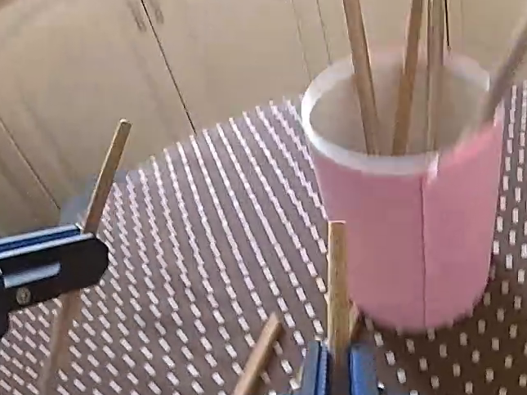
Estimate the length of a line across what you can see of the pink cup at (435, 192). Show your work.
Physical size: about 7.0 cm
Edges: (322, 198), (498, 189)
Apparent size = sqrt((498 - 322)^2 + (198 - 189)^2) = 176 px
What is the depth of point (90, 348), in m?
0.267
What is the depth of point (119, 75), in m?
1.077
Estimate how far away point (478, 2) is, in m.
1.331
